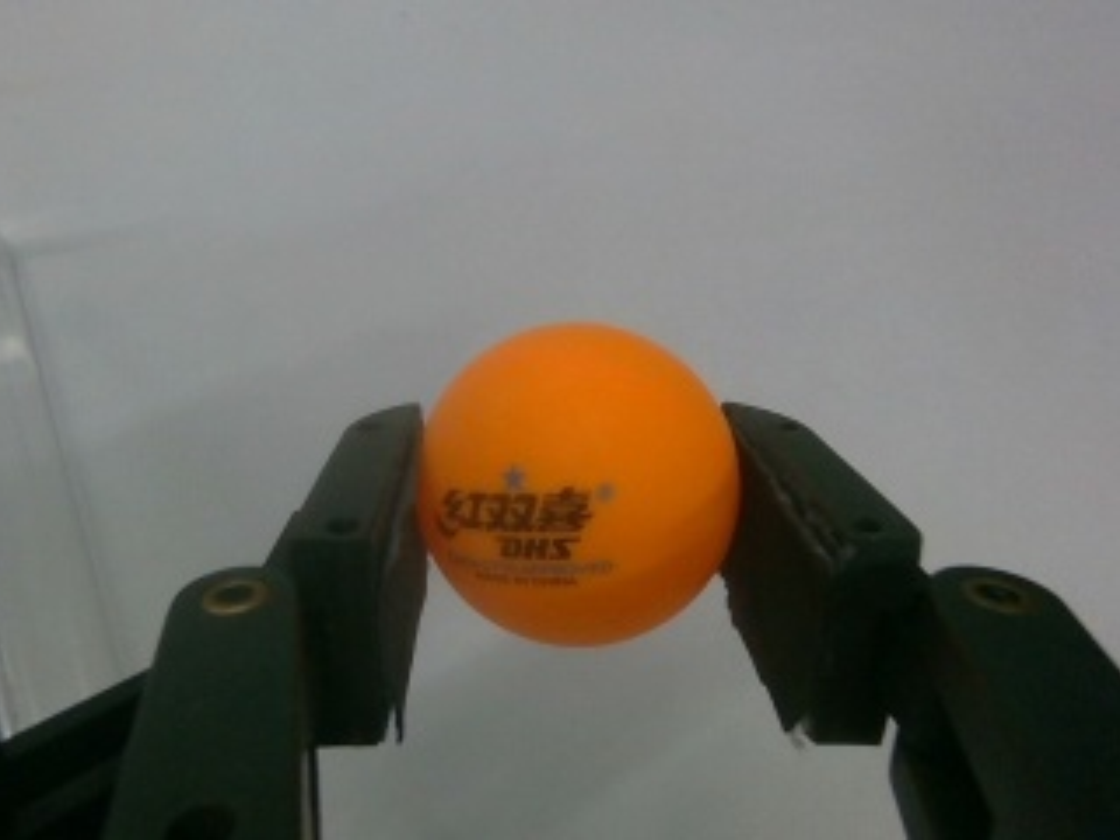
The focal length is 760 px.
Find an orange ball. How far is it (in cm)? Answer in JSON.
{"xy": [579, 484], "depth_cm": 7.0}
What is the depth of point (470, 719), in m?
0.175
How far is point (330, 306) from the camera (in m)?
0.223
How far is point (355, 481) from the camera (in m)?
0.080
